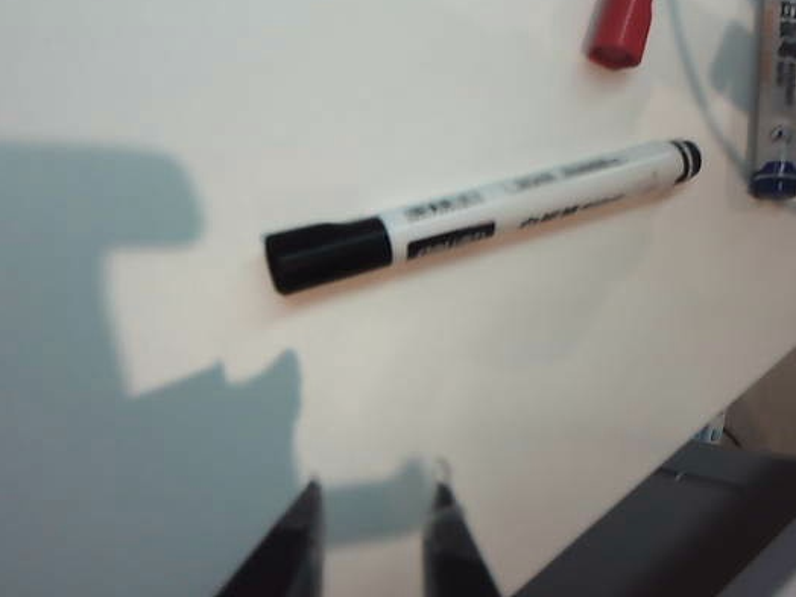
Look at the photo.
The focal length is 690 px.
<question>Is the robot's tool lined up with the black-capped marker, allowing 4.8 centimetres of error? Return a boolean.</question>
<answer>true</answer>
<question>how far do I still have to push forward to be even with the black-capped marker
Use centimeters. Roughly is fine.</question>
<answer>about 11 centimetres</answer>
